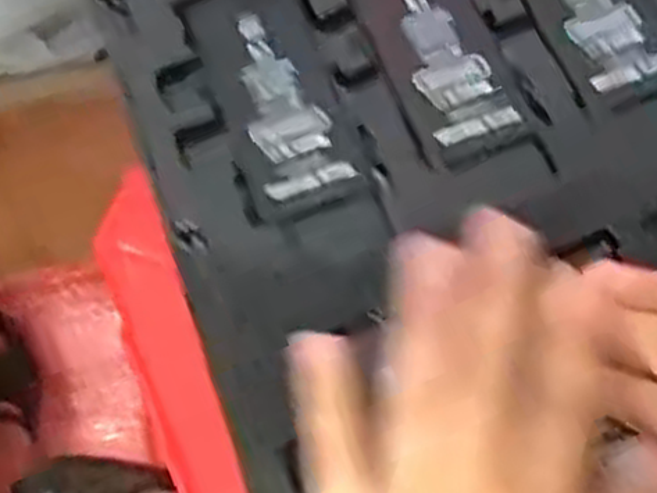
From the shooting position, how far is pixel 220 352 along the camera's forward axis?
364mm

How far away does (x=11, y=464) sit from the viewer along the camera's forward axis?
97.1 centimetres

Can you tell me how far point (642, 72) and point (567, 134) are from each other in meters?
0.04

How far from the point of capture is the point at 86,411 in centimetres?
102.6

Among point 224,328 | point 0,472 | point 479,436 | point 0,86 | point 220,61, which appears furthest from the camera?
point 0,472

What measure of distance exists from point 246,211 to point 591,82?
5.31 inches

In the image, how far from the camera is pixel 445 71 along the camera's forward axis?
40.0 centimetres

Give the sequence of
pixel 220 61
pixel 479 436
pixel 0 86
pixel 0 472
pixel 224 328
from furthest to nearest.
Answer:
pixel 0 472 → pixel 0 86 → pixel 220 61 → pixel 224 328 → pixel 479 436

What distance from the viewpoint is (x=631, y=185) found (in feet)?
1.24

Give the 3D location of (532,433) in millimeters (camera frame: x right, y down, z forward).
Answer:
(57, 52, 308)

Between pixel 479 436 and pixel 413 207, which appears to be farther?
pixel 413 207

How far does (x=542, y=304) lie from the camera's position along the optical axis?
0.33 m

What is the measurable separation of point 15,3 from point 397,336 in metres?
0.59

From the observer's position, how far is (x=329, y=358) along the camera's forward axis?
339 millimetres

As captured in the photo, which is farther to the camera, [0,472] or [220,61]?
[0,472]

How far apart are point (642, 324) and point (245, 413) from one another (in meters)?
0.13

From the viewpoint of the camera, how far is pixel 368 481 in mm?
316

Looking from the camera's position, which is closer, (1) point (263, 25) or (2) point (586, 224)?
(2) point (586, 224)

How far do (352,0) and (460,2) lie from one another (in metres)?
0.04

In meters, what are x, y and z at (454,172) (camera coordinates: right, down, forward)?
(0.045, -0.026, 0.382)

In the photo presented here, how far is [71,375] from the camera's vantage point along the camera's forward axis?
40.39 inches

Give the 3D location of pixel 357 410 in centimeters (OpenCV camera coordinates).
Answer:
(0.9, 4.8, 32.7)
